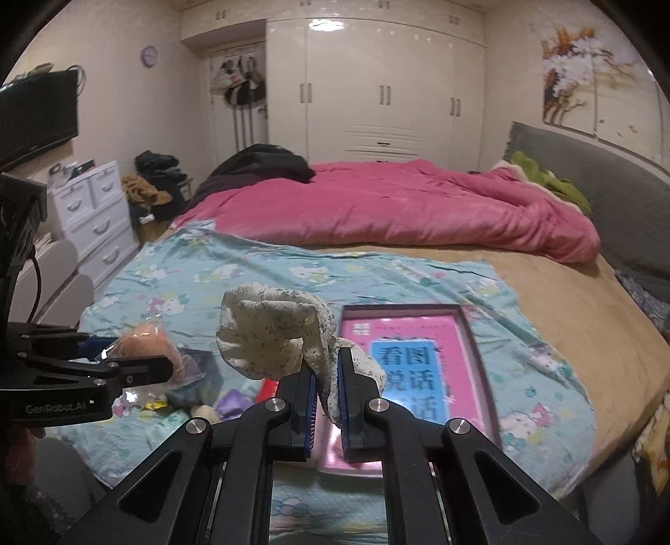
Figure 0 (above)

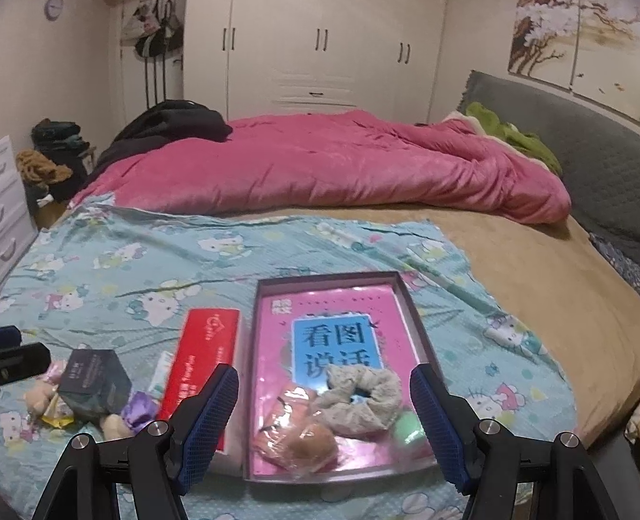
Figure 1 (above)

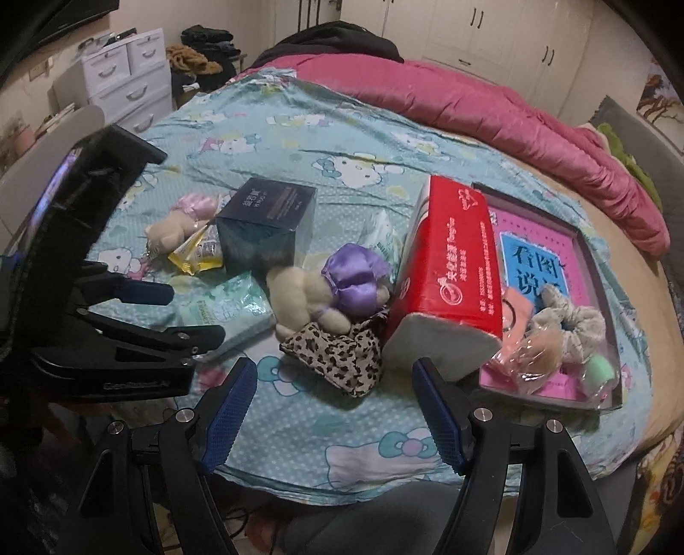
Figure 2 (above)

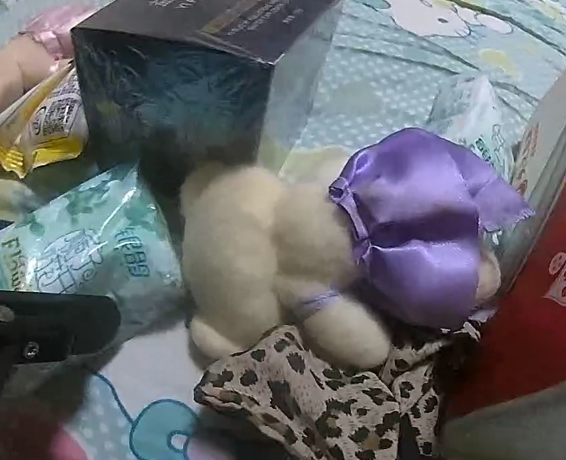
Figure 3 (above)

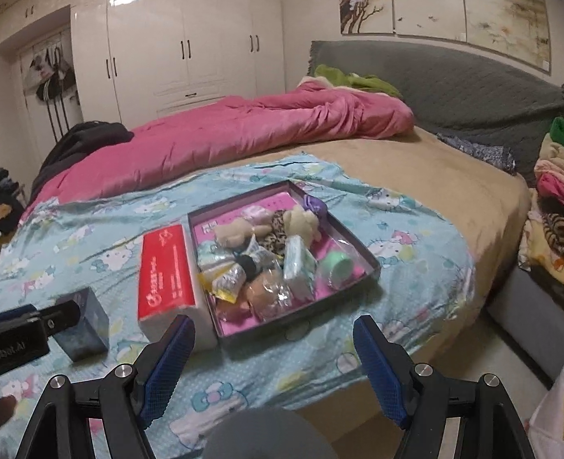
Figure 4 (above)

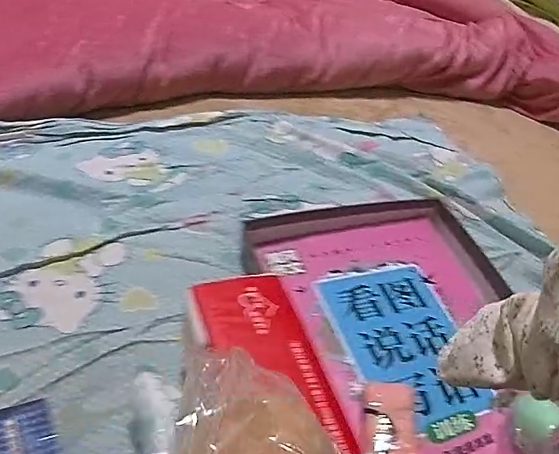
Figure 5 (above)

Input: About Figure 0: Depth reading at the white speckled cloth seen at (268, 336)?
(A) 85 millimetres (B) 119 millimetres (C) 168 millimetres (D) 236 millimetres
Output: B
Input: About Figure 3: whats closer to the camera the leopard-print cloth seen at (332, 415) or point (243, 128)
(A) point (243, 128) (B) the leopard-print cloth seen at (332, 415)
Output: B
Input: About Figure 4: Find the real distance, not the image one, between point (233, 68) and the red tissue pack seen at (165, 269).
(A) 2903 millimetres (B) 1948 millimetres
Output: A
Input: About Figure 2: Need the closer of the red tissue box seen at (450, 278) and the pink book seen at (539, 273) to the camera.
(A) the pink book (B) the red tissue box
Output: B
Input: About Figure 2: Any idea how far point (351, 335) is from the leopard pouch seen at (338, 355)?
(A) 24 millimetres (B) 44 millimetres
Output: A
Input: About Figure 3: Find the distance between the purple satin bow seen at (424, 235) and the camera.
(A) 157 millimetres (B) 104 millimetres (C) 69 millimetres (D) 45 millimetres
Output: B
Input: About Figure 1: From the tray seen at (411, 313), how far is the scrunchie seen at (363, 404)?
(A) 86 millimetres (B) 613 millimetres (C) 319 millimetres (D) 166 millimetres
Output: D
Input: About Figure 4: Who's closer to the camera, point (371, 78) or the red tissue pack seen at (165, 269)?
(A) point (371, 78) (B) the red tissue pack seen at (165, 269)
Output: B
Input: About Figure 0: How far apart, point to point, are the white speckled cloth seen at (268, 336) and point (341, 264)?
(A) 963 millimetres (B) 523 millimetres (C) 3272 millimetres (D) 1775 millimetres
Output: B
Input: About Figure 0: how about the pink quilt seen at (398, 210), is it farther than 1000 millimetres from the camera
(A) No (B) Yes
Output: A
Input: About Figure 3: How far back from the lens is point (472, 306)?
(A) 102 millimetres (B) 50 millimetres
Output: A
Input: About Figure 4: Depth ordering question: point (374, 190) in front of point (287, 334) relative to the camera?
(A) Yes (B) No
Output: B
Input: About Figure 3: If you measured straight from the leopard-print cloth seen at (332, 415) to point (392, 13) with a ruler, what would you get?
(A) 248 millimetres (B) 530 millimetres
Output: A
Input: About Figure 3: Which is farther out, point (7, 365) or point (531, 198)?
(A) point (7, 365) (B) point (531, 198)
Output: B
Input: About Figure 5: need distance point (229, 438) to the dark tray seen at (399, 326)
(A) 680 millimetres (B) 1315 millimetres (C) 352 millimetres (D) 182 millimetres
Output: C
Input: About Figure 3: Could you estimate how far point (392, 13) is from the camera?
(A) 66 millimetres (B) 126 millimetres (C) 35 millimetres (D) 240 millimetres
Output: D
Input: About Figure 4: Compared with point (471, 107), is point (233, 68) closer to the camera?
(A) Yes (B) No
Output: B
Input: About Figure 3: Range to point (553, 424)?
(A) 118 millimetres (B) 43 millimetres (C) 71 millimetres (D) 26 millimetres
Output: C
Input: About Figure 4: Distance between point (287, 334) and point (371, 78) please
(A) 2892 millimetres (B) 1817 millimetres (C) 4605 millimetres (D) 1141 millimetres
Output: B
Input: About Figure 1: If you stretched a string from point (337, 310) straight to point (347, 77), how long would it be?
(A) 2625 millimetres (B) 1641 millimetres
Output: A
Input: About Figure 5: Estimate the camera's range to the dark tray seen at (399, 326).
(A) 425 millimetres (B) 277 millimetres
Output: A
